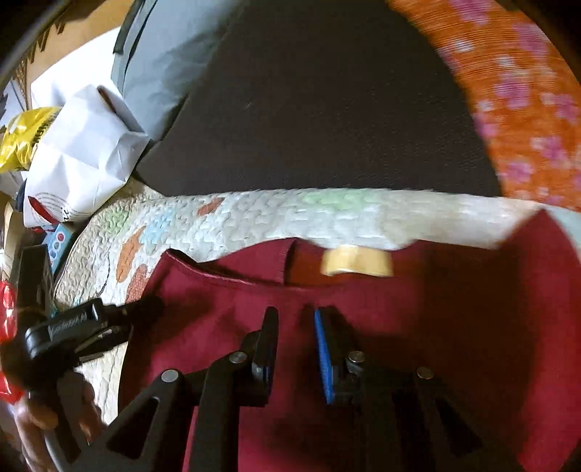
Q: Is the spot at (305, 343) nearer to the point the photo was taken from than the label at pixel (358, 260)?
[A] No
[B] Yes
A: B
Q: Is the spot at (304, 291) nearer to the point the photo was taken from than the shirt at pixel (454, 327)?
[A] No
[B] Yes
A: A
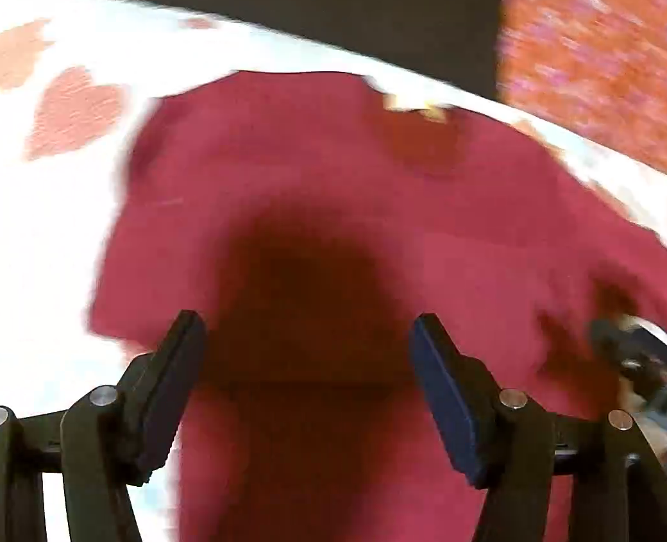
Q: Is the spot at (537, 207) nearer to the point the photo was taken from than the sweater at pixel (344, 204)?
[A] Yes
[B] No
A: B
Q: Is the spot at (413, 108) nearer to the point the photo was taken from than the spot at (286, 483)?
[A] No
[B] Yes
A: A
